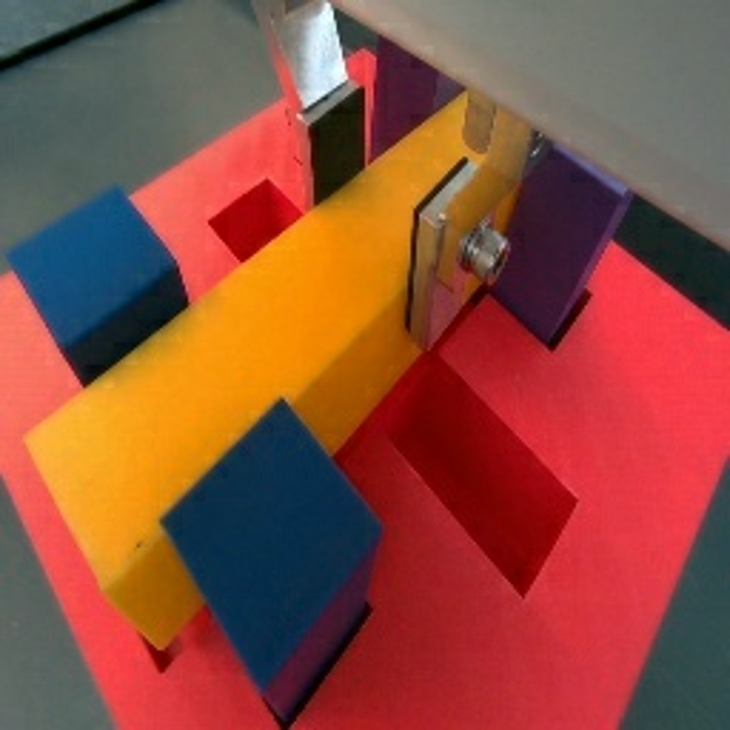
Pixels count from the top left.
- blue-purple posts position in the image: (263, 557)
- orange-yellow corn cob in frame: False
